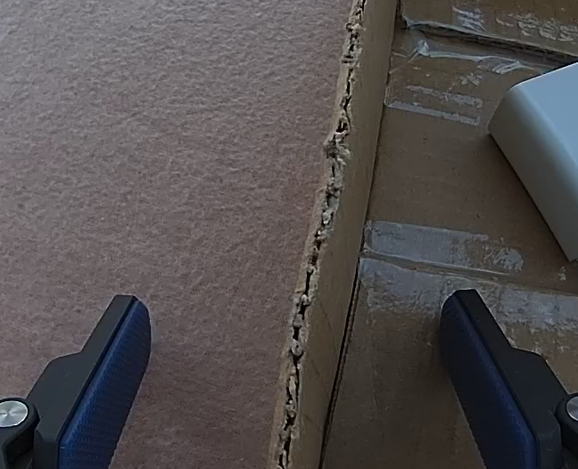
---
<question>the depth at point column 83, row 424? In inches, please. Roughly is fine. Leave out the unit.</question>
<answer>3</answer>
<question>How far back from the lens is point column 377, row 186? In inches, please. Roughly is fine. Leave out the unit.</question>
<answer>6</answer>
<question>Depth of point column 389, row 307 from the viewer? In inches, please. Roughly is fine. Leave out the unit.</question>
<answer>5</answer>
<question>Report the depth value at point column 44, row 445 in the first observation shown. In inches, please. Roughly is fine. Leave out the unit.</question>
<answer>3</answer>
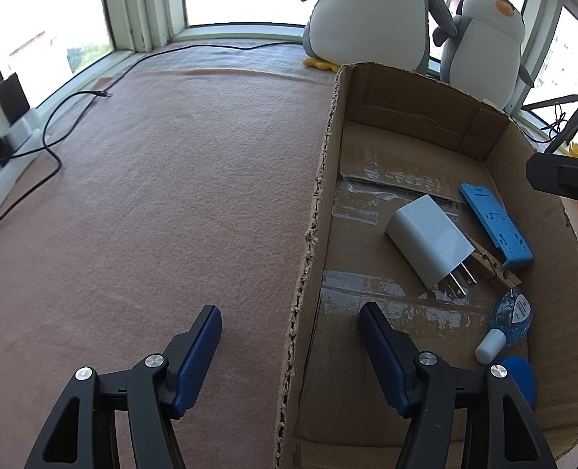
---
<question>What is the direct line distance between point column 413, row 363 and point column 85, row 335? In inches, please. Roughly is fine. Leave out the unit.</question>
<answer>7</answer>
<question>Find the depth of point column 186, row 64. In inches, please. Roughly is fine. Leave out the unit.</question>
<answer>12</answer>
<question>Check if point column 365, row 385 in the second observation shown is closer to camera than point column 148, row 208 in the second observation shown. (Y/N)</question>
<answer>Y.</answer>
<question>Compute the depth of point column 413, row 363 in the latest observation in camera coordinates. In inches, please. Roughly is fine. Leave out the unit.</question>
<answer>3</answer>
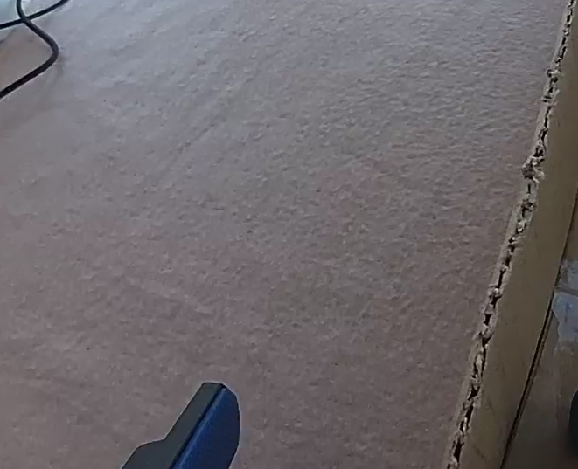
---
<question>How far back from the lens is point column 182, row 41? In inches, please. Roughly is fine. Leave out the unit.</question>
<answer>10</answer>
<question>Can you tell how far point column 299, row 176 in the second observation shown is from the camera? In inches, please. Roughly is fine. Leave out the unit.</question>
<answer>7</answer>
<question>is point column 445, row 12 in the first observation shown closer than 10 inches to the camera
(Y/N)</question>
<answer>Y.</answer>
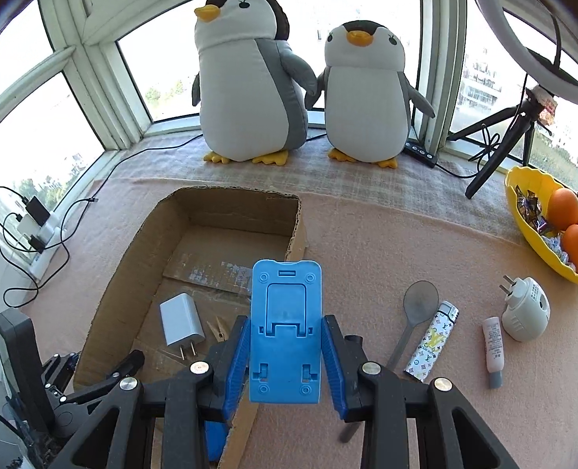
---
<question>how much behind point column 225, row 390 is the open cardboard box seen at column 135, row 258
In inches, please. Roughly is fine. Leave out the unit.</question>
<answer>6</answer>
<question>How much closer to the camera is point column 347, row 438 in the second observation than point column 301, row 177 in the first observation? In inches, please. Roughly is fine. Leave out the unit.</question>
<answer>2</answer>
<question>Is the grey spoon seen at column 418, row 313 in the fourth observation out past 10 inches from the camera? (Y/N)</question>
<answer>N.</answer>
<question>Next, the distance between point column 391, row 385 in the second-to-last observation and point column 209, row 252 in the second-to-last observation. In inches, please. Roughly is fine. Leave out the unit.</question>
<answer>3</answer>
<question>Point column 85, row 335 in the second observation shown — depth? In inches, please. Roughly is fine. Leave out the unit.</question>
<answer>4</answer>
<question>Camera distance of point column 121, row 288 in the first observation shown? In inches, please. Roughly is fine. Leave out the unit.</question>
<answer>5</answer>
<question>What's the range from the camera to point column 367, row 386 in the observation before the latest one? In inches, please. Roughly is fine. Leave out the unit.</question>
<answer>5</answer>
